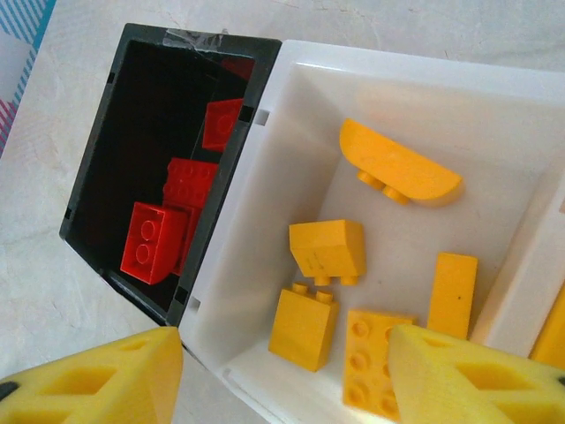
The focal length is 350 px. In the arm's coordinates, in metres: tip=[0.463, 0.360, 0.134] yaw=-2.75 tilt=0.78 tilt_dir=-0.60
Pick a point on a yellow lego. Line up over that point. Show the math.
Yellow lego: at (395, 170)
Going straight down, the gripper lands at: (371, 310)
Gap right in the image ≈ 0.019 m
Gap up in the image ≈ 0.066 m
Image right, in the arm's axes = (cos(yaw), sin(yaw)) = (cos(-2.75), sin(-2.75)) = (-0.924, -0.382)
Image up, in the arm's axes = (-sin(yaw), cos(yaw)) = (0.382, -0.924)
Move = gap right × image right + gap up × image up = 0.019 × (-0.924, -0.382) + 0.066 × (0.382, -0.924) = (0.008, -0.068) m
New position = tip + move = (0.463, 0.360) + (0.008, -0.068) = (0.471, 0.292) m
Length of the move = √(0.008² + (-0.068)²) = 0.068 m
Lined up before moving (within 0.02 m)? 0.068 ≥ 0.02, so no
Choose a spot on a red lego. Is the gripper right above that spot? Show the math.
Red lego: at (157, 227)
Going straight down, the gripper lands at: (371, 310)
Gap right in the image ≈ -0.130 m
Gap up in the image ≈ 0.049 m
Image right, in the arm's axes = (cos(yaw), sin(yaw)) = (cos(-2.75), sin(-2.75)) = (-0.924, -0.382)
Image up, in the arm's axes = (-sin(yaw), cos(yaw)) = (0.382, -0.924)
Move = gap right × image right + gap up × image up = -0.130 × (-0.924, -0.382) + 0.049 × (0.382, -0.924) = (0.139, 0.004) m
New position = tip + move = (0.463, 0.360) + (0.139, 0.004) = (0.602, 0.364) m
Length of the move = √(0.139² + 0.004²) = 0.139 m
Lined up (within 0.02 m)? 0.139 ≥ 0.02, so no
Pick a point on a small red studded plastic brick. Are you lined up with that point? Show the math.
Small red studded plastic brick: at (191, 177)
Going straight down, the gripper lands at: (371, 310)
Gap right in the image ≈ -0.121 m
Gap up in the image ≈ 0.087 m
Image right, in the arm's axes = (cos(yaw), sin(yaw)) = (cos(-2.75), sin(-2.75)) = (-0.924, -0.382)
Image up, in the arm's axes = (-sin(yaw), cos(yaw)) = (0.382, -0.924)
Move = gap right × image right + gap up × image up = -0.121 × (-0.924, -0.382) + 0.087 × (0.382, -0.924) = (0.145, -0.034) m
New position = tip + move = (0.463, 0.360) + (0.145, -0.034) = (0.608, 0.326) m
Length of the move = √(0.145² + (-0.034)²) = 0.149 m
Lined up (within 0.02 m)? 0.149 ≥ 0.02, so no
